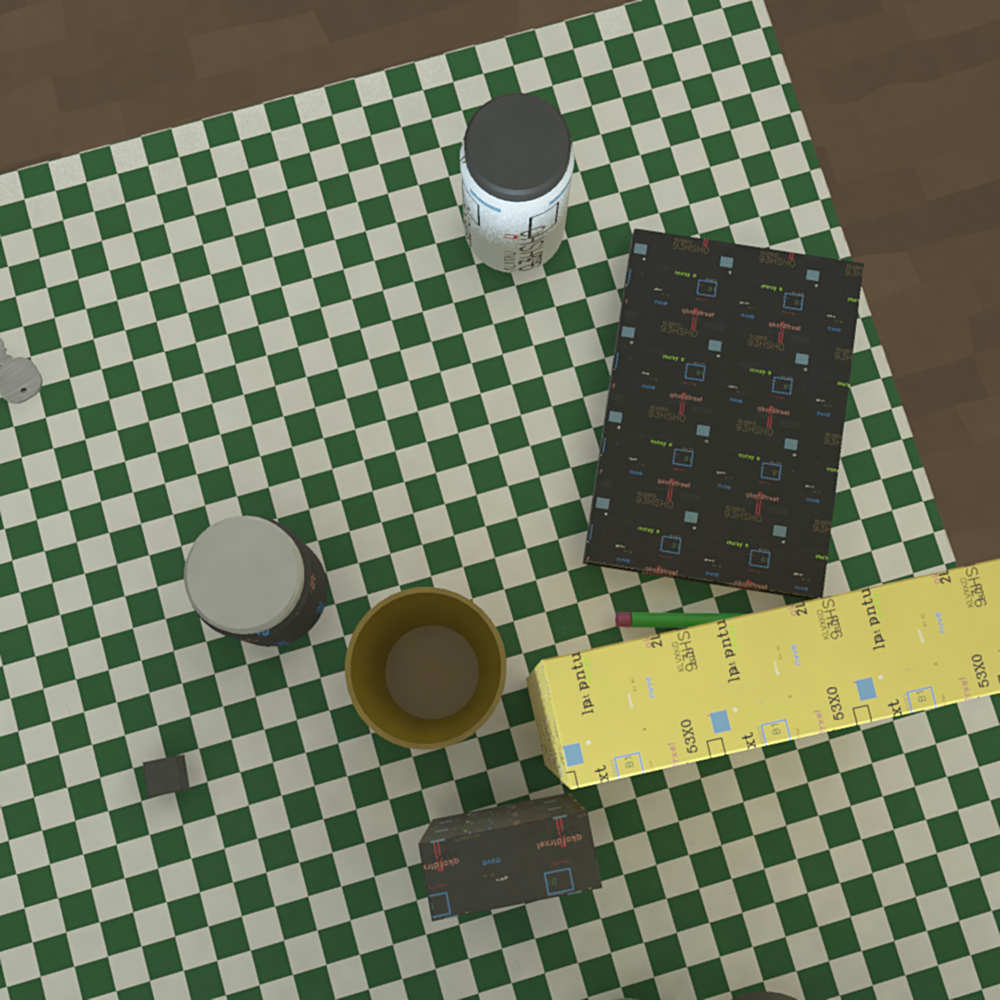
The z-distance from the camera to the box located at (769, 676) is 57.3cm.
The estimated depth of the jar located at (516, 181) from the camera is 76.5cm.
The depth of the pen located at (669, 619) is 85.6cm.
